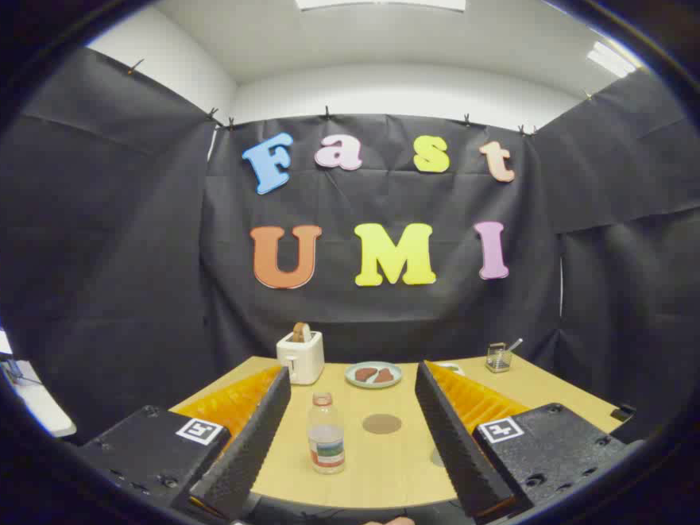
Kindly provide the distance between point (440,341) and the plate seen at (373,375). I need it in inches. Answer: 16.5
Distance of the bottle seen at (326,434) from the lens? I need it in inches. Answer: 12.2
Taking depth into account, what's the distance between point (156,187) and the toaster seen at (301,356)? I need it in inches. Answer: 38.1
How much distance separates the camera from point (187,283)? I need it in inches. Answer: 38.5
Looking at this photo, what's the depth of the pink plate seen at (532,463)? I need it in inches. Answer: Pink plate not found
